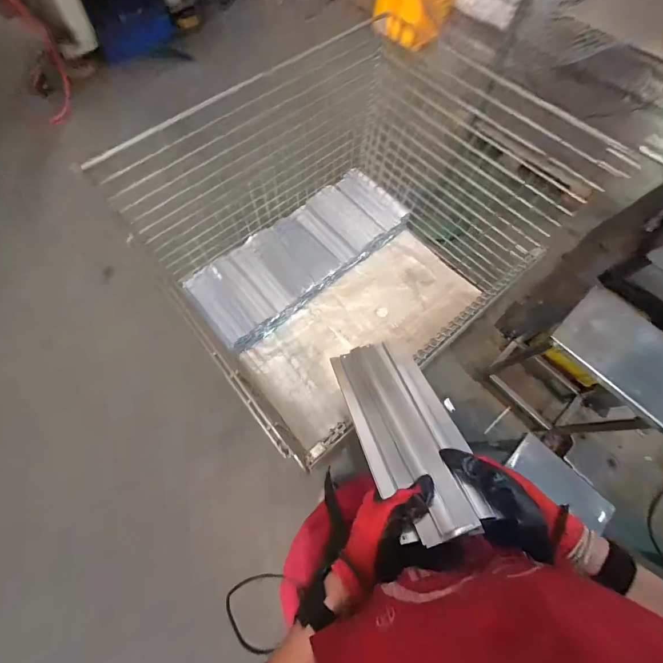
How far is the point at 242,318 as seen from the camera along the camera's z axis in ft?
3.99

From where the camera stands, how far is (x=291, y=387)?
47.74 inches

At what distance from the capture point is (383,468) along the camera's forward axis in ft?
1.47

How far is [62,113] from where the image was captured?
1721 mm

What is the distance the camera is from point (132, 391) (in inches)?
46.12

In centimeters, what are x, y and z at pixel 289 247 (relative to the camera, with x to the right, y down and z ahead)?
(-18.1, -35.6, 135.8)

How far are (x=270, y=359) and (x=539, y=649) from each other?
3.619ft

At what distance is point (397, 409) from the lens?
1.675ft

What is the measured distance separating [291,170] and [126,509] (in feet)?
4.12

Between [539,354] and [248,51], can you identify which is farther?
[248,51]

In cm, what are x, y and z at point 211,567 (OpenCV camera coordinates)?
(-41.4, 79.7, 117.5)

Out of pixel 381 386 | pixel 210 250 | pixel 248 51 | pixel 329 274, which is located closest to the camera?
pixel 381 386

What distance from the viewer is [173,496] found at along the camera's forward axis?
1180mm

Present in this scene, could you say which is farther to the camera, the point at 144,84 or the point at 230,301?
the point at 144,84

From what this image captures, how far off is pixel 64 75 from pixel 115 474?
6.621 feet

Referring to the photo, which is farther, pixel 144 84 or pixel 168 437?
pixel 144 84

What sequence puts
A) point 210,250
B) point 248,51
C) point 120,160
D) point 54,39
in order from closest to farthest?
1. point 120,160
2. point 210,250
3. point 54,39
4. point 248,51

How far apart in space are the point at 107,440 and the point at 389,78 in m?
1.49

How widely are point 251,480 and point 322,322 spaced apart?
2.279 feet

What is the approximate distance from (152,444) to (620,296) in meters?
1.59

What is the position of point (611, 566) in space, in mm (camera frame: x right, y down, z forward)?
(255, 213, 336)

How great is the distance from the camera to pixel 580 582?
0.26m

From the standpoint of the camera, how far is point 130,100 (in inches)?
72.15
